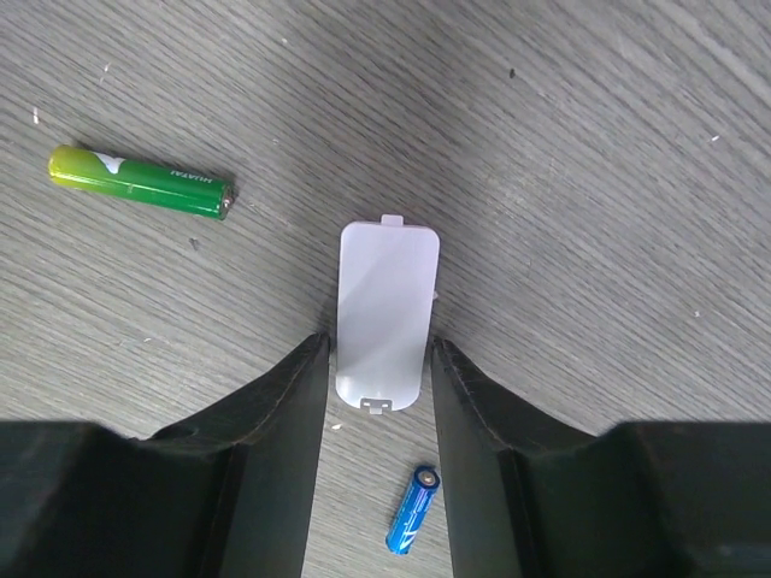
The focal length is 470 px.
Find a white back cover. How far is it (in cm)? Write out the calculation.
Position in the image: (386, 295)
Endpoints: (336, 311), (431, 316)
Size in pixels = sqrt((431 - 336)^2 + (316 - 311)^2) = 95 px
True size: about 2.8 cm
Depth = focal length * true size / size in pixels = 470 * 2.8 / 95 = 13.9 cm
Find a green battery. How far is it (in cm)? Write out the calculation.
Position in the image: (139, 181)
Endpoints: (49, 162), (232, 201)
Size in pixels = sqrt((232 - 49)^2 + (201 - 162)^2) = 187 px
True size: about 4.4 cm
Depth = focal length * true size / size in pixels = 470 * 4.4 / 187 = 11.1 cm
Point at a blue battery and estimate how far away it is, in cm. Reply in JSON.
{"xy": [410, 509], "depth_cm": 17.7}
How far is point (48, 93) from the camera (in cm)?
11.5
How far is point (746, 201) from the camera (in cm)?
12.5
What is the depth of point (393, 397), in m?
0.152
